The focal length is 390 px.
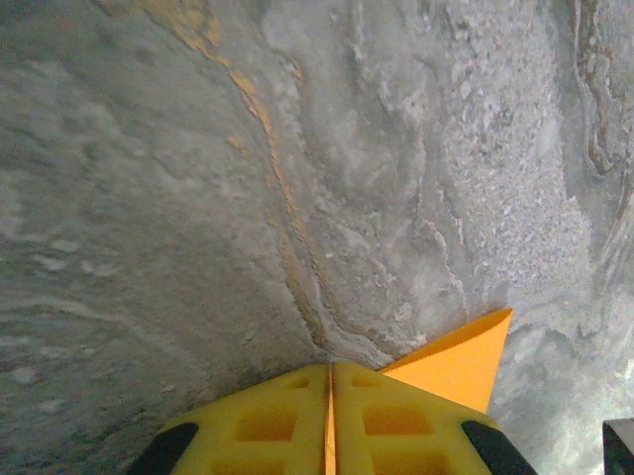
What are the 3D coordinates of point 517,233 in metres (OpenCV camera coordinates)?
(0.066, -0.002, 0.130)

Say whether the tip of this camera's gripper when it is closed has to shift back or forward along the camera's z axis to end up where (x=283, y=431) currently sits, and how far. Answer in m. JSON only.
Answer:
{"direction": "back", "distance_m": 0.021}

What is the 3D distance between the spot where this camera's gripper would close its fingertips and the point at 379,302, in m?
0.02

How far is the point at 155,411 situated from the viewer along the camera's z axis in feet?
0.23

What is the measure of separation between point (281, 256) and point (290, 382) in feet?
0.09

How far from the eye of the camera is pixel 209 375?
0.07 meters

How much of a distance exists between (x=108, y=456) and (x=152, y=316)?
0.03 metres

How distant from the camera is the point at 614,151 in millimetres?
159

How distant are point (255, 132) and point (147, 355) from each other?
4.2 centimetres

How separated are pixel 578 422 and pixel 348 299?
27.6 cm

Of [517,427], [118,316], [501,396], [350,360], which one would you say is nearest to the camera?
[118,316]

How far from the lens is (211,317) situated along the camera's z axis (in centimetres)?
7.0

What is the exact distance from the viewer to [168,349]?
67 mm

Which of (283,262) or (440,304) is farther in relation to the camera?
(440,304)

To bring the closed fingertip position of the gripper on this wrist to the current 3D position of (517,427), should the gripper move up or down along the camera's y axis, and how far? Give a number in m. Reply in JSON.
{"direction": "down", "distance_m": 0.060}

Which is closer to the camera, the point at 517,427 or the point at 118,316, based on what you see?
the point at 118,316

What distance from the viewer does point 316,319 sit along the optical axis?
0.09m

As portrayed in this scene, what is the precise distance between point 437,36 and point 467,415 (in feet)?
0.24

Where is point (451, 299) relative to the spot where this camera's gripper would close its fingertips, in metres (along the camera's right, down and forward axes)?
(0.038, -0.017, 0.024)

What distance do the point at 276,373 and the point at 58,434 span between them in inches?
1.55

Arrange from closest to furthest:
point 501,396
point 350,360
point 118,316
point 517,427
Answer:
point 118,316 < point 350,360 < point 501,396 < point 517,427

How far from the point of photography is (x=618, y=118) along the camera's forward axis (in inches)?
5.92

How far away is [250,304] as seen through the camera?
74 millimetres

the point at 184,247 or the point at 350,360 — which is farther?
the point at 350,360

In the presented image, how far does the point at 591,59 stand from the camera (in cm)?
12.4

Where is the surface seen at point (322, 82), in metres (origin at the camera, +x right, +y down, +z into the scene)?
(0.000, -0.028, 0.069)

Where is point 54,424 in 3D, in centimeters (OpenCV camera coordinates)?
(-4.1, 2.9, 5.9)
